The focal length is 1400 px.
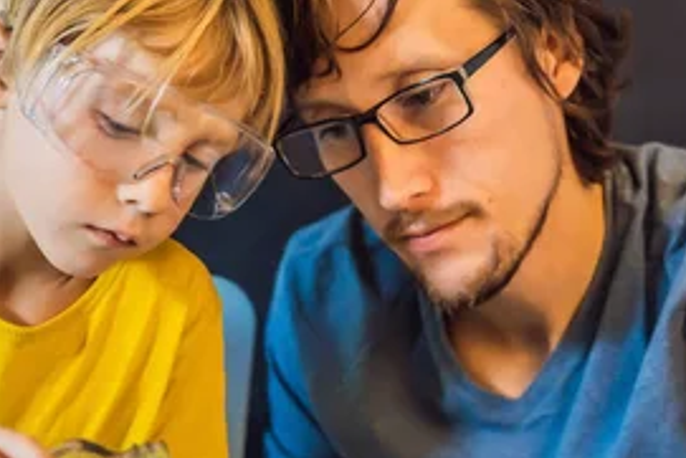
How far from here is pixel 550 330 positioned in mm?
1544

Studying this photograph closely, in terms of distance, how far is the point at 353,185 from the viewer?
4.84 ft

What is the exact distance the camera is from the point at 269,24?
139 centimetres

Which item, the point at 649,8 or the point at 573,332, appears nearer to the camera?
the point at 573,332

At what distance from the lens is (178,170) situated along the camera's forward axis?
4.35 ft

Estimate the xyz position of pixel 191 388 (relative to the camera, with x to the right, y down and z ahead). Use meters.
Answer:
(-0.17, 0.18, 1.57)

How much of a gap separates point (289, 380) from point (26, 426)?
31cm

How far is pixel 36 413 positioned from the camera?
1508mm

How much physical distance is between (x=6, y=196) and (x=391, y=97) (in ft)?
1.40

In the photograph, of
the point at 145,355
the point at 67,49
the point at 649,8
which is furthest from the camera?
the point at 649,8

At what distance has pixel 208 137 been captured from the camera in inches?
51.8

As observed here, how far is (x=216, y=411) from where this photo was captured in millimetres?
1585

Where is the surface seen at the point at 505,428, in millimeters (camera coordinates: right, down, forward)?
(174, 215, 1501)

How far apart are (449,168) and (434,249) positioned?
0.28ft

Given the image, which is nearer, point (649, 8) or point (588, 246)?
point (588, 246)

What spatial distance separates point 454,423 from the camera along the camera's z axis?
1.53 metres

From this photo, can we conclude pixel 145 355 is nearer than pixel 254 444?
Yes

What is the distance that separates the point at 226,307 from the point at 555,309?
0.42 m

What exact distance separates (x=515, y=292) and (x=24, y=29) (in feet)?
1.95

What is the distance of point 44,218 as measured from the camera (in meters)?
1.38

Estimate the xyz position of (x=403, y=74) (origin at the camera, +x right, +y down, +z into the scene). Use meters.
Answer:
(0.06, -0.15, 1.41)

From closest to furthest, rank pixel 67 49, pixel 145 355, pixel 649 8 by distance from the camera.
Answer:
pixel 67 49 → pixel 145 355 → pixel 649 8

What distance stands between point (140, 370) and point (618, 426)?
53 cm
